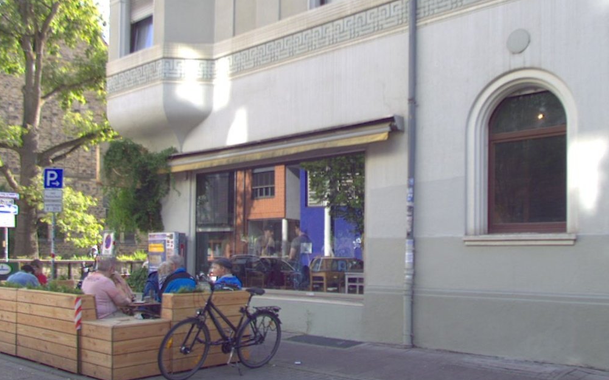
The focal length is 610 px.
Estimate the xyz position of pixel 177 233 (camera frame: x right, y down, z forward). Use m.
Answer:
(-2.63, 0.87, 12.58)

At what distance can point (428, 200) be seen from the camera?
873 centimetres

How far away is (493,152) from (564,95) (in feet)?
3.90

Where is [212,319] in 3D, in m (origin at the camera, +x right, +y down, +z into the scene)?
(-1.09, 1.49, 7.12)

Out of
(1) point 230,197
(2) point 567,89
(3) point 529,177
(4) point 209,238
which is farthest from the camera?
(1) point 230,197

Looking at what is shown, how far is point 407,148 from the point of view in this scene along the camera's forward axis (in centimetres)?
903

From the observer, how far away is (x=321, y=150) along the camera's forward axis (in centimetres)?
1020

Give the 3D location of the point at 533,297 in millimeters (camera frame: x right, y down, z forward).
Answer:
(2882, 1317, 7533)

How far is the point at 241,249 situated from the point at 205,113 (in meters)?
2.72

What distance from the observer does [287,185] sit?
17537mm

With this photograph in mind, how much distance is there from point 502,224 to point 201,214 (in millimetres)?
6413

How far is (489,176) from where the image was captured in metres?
8.41

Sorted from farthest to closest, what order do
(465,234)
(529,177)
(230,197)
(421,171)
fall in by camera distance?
(230,197) > (529,177) > (421,171) > (465,234)

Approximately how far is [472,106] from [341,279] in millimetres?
3572

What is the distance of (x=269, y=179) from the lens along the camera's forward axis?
1748 centimetres

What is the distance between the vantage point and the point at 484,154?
8390 millimetres

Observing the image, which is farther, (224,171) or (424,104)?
(224,171)

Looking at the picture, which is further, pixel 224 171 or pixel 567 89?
pixel 224 171

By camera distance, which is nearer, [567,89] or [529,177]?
[567,89]

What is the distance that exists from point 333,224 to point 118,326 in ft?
47.6

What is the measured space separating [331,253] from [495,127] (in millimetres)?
4507

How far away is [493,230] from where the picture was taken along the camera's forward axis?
8.38 meters

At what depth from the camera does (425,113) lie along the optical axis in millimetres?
8917
